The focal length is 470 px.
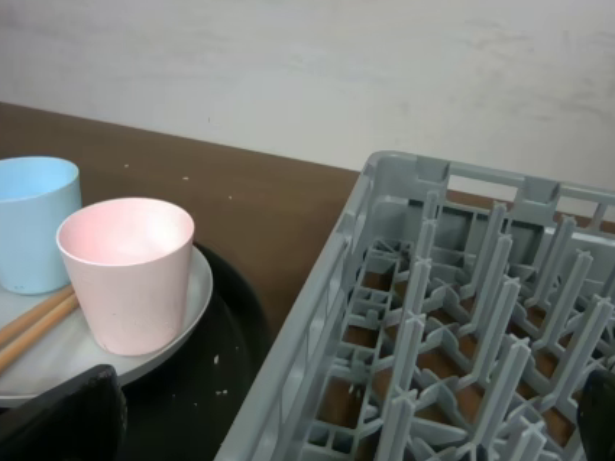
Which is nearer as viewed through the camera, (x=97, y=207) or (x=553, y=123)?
(x=97, y=207)

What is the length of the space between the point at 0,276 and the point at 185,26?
0.398m

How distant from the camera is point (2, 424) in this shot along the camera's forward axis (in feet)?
0.233

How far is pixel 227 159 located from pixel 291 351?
465mm

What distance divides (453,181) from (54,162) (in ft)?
1.466

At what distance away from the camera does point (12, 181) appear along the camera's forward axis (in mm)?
363

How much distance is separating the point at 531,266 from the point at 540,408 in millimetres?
164

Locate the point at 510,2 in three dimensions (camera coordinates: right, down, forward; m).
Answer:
(0.221, -0.249, 0.488)

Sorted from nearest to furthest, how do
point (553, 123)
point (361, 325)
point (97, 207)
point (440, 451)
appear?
point (440, 451) → point (97, 207) → point (361, 325) → point (553, 123)

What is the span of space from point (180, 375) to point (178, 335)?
25 millimetres

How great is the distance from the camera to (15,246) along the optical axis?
336mm

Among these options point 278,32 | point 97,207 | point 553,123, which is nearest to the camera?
point 97,207

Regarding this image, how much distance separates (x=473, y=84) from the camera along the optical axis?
0.538 meters

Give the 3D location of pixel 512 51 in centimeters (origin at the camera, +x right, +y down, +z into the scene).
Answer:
(23.3, -20.4, 50.9)

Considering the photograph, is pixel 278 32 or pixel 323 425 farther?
pixel 278 32

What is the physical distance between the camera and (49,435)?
0.251ft

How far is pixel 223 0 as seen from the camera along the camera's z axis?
58.5 centimetres

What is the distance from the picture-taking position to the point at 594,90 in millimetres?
500

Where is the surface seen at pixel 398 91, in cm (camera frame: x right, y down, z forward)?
(11.3, -17.2, 56.9)

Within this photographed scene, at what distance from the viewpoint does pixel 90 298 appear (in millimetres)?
281

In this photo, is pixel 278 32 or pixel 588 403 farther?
pixel 278 32

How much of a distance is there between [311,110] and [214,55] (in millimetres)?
146

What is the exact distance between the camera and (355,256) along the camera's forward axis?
0.342m
